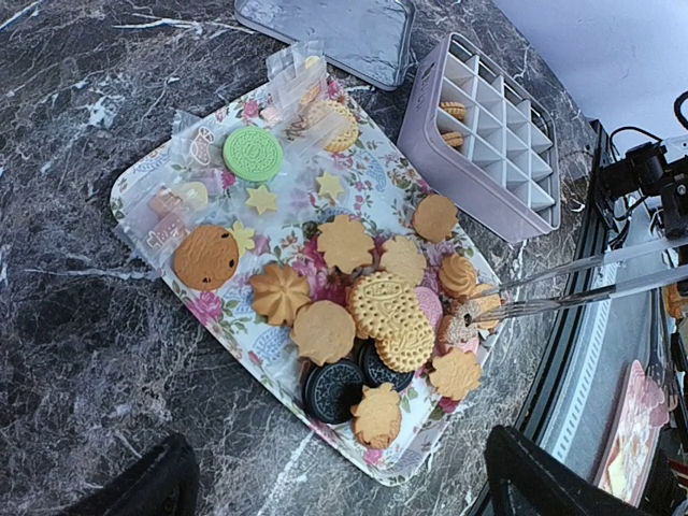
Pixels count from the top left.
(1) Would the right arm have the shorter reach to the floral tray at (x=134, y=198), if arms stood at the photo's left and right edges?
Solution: no
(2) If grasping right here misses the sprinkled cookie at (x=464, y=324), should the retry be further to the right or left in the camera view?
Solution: right
